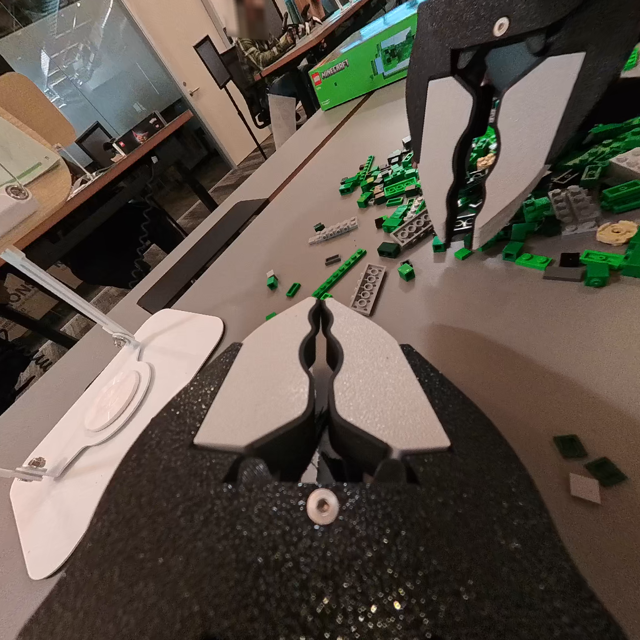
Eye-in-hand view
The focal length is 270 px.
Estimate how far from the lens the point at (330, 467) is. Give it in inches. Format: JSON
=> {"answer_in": 5.8}
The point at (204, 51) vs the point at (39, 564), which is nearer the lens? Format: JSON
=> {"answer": "point at (39, 564)"}
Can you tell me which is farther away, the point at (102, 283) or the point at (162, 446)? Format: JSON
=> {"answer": "point at (102, 283)"}
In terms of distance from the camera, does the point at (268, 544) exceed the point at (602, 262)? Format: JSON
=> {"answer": false}
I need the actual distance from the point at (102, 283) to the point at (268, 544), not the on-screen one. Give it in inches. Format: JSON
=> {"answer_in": 80.6}
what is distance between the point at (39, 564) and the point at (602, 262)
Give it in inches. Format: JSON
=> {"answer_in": 16.0}
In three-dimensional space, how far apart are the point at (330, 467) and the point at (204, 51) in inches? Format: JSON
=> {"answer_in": 128.0}
